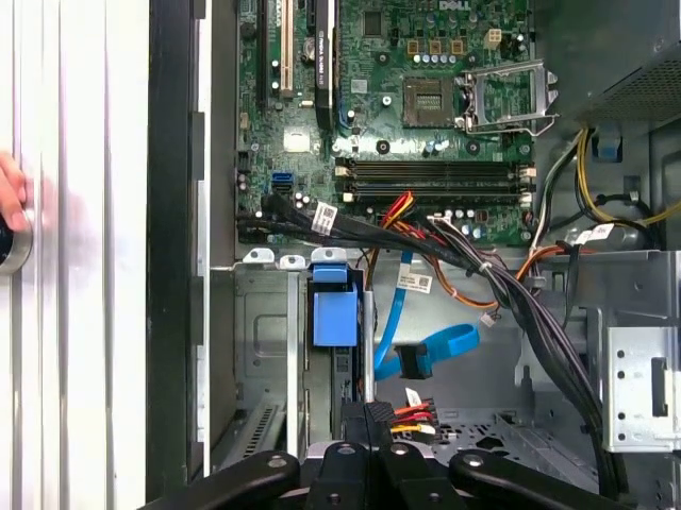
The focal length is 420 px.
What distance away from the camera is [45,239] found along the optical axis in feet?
1.195

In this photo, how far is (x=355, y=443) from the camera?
0.125m

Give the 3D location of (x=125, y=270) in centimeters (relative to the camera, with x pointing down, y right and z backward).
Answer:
(0.9, -18.5, -36.5)

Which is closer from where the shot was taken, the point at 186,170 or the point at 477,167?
the point at 186,170

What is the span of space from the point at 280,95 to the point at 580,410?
1.009 ft

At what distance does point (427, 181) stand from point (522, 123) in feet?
0.298

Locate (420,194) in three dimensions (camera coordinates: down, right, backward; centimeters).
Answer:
(-4.9, 6.3, -32.2)

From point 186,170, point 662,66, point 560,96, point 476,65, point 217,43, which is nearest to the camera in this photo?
point 186,170

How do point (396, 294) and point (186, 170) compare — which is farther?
point (396, 294)

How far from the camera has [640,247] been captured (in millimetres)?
353

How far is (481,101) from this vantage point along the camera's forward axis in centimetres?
34.3

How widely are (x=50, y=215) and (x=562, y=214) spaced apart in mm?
443

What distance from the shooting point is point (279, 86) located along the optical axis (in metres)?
0.344

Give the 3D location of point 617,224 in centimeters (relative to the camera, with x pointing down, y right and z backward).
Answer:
(-2.5, 20.0, -29.9)

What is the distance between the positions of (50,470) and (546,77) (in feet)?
1.720

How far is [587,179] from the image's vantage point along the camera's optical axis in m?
0.361

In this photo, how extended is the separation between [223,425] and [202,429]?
0.363 ft

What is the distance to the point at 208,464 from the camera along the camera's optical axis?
0.193 meters

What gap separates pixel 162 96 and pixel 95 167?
221 millimetres

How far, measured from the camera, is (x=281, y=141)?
348 millimetres

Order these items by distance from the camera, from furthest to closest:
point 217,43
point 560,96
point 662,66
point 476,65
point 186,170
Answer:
point 476,65 > point 560,96 > point 217,43 > point 662,66 > point 186,170

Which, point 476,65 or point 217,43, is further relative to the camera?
point 476,65

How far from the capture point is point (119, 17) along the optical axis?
36.8 centimetres
